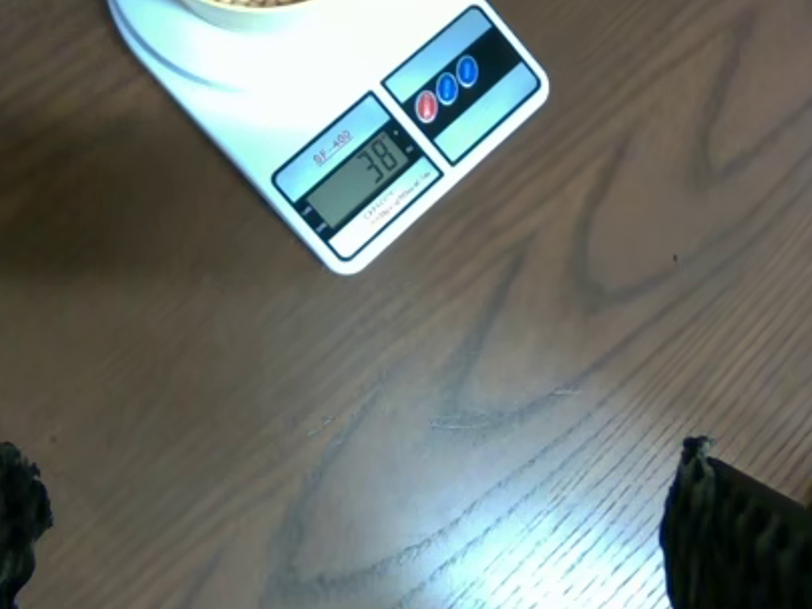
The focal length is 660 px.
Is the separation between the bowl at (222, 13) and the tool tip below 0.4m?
Yes
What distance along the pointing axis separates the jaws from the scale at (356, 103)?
Approx. 9.9in.
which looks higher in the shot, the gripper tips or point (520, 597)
The gripper tips.
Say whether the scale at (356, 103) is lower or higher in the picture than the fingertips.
Higher.
